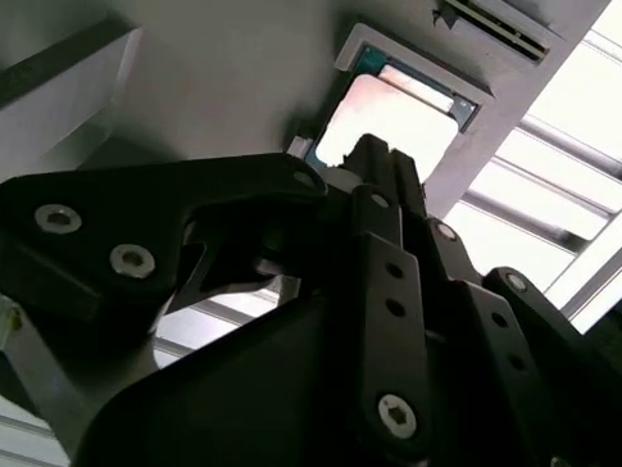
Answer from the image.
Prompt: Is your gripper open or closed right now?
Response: Closed, or nearly so

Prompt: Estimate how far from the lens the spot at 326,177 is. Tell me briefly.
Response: Estimated at 13.2 cm.

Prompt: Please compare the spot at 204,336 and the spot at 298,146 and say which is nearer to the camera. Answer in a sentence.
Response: Pretty sure it's the spot at 298,146.

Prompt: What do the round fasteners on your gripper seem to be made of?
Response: They seem to be made of silvery metal.

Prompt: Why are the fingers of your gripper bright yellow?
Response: They aren't yellow; they're black.

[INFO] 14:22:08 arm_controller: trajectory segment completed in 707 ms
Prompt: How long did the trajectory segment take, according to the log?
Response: 707 ms

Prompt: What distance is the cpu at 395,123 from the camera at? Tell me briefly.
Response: Somewhere near 18.0 cm.

